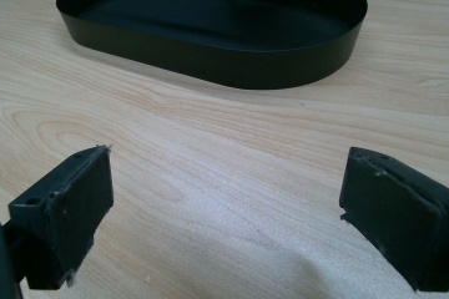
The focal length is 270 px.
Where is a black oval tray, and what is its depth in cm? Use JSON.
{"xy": [218, 28], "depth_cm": 25.6}
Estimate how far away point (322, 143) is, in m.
0.16
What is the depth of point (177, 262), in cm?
12.0
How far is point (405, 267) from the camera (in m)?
0.07
